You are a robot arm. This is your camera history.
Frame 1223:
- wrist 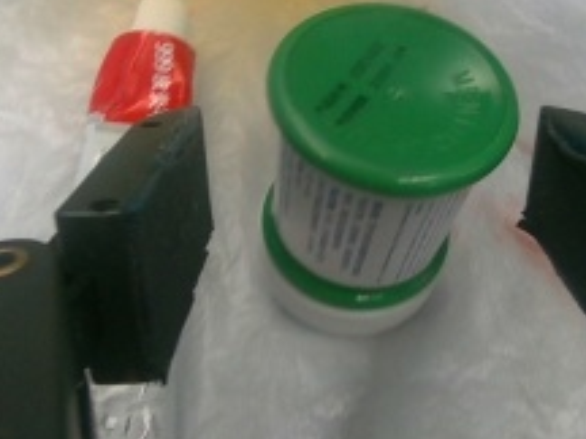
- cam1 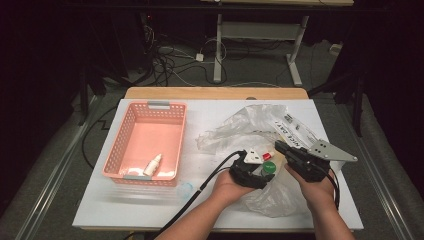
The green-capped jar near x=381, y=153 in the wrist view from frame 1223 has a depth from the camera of 8 cm.
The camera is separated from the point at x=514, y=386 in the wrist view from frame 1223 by 12 cm.
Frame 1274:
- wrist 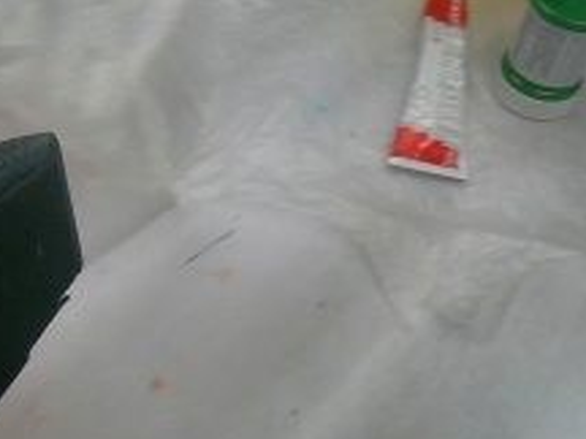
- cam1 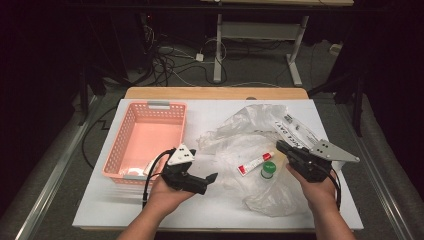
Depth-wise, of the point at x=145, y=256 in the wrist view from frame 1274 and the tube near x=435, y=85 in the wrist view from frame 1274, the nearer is the point at x=145, y=256 in the wrist view from frame 1274.
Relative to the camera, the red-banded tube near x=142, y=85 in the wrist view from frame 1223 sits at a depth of 13 cm.
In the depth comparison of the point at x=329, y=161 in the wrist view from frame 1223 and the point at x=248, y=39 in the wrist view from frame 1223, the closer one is the point at x=329, y=161 in the wrist view from frame 1223.
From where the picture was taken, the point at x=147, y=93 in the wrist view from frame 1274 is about 26 cm away.
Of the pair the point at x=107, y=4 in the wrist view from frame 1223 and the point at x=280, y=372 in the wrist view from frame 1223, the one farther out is the point at x=107, y=4 in the wrist view from frame 1223.
